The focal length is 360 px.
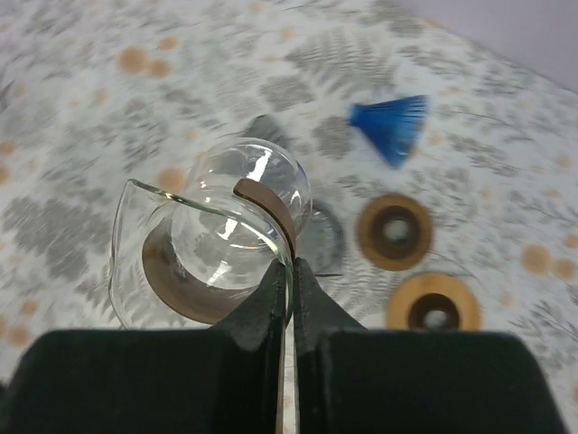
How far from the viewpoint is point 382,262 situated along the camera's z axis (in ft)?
1.49

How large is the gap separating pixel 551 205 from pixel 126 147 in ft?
1.89

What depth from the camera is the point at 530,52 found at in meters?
0.46

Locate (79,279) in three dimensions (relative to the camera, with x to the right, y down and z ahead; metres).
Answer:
(-0.285, 0.079, 0.468)

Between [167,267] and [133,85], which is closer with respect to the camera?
[167,267]

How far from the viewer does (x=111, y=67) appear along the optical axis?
1.606 feet

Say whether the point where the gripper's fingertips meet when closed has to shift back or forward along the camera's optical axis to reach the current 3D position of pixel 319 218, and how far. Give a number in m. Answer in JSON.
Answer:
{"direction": "forward", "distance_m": 0.321}

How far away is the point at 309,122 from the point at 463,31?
0.807 ft

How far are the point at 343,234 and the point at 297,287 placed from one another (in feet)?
1.20

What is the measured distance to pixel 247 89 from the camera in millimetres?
484

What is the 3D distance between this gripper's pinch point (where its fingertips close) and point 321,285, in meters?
0.32

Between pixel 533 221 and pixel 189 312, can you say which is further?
pixel 533 221

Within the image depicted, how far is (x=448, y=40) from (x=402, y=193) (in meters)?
0.23

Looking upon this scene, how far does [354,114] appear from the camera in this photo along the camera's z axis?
47.6 cm

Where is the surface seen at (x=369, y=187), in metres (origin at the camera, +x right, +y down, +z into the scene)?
(0.103, -0.044, 0.472)

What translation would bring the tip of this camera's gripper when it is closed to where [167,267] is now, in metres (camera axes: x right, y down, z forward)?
(-0.063, 0.005, 0.034)

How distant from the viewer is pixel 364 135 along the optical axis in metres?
0.48

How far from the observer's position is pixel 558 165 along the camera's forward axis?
47.1 centimetres

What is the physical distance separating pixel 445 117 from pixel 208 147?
32.5 cm

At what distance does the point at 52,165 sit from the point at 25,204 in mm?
65

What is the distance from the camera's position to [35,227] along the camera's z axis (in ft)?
1.56

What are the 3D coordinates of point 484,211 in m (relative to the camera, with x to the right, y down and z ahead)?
(0.255, -0.013, 0.468)

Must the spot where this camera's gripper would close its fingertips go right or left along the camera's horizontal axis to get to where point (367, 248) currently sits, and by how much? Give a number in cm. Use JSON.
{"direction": "right", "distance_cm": 9.7}

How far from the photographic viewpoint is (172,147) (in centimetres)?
48.0
